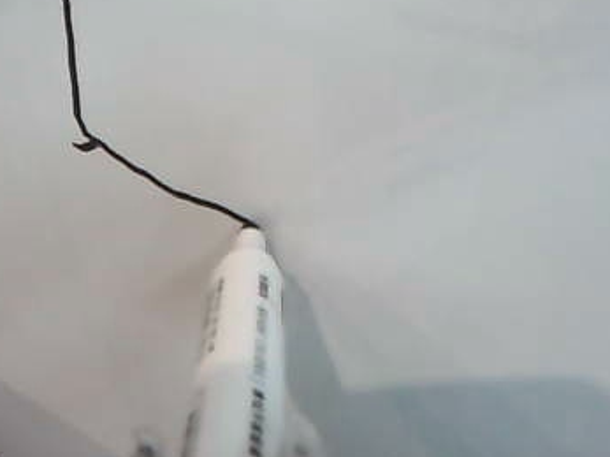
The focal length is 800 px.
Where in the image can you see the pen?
[236, 403]

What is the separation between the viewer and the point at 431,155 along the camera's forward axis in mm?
145

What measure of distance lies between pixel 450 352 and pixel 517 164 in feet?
0.163

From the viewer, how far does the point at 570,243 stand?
0.138 m

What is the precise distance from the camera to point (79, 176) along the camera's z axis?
217 mm

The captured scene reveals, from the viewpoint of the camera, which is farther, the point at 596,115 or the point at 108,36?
the point at 108,36

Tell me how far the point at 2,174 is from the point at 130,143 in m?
0.068

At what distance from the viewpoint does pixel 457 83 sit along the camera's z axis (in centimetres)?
13.4

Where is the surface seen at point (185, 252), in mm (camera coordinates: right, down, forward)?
(-31, 6, 206)

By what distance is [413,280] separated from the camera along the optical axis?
16.4 cm

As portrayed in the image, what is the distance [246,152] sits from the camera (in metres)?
0.173

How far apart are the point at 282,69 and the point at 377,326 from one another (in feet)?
0.199

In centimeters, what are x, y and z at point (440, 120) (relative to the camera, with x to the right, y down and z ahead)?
(2.4, -1.9, 14.0)

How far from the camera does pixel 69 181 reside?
0.222 m

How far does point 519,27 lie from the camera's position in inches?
4.80

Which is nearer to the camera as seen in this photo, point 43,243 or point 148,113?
point 148,113

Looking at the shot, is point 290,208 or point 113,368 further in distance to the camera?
point 113,368

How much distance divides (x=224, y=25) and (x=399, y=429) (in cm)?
10.1
